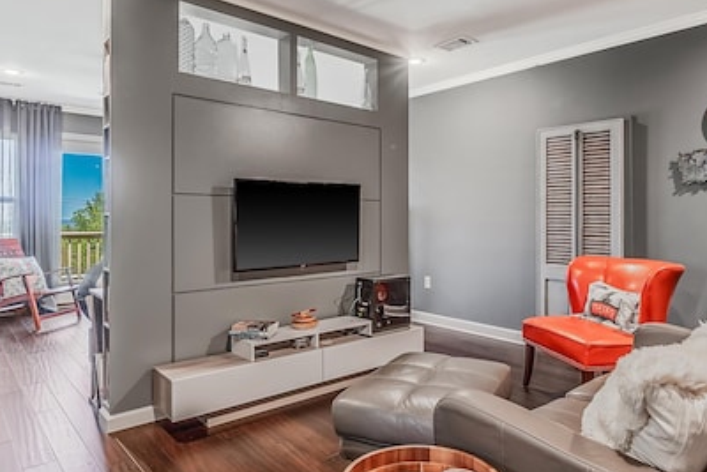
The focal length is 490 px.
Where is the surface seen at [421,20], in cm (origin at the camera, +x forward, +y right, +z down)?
(353, 50, -158)

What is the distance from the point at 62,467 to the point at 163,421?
1.89 feet

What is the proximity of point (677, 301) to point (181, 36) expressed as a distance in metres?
3.87

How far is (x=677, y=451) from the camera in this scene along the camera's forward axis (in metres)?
1.10

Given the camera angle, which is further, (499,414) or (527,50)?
(527,50)

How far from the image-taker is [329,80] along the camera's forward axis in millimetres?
4109

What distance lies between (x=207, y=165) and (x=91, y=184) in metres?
4.54

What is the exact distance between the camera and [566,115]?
4102 mm

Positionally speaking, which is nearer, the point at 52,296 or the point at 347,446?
the point at 347,446

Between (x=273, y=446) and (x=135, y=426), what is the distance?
0.85 metres

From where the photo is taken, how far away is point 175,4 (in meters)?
3.00

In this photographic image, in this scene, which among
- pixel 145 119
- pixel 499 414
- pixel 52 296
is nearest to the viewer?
pixel 499 414

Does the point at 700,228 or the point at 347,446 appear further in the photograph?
the point at 700,228

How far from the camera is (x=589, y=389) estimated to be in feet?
6.89

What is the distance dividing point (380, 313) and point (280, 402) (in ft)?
3.22

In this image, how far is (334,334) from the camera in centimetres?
362

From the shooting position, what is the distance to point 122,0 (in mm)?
2828

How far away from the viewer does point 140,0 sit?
2.88 m

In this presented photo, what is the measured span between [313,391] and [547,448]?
2247 mm

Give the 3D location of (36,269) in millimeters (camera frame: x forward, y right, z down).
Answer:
(5576, -3429, 355)

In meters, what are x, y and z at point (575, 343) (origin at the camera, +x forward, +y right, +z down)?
(2.76, 1.27, 0.61)

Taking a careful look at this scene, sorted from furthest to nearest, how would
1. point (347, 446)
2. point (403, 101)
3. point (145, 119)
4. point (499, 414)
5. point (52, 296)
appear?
point (52, 296), point (403, 101), point (145, 119), point (347, 446), point (499, 414)

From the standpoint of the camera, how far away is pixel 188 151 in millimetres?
3075
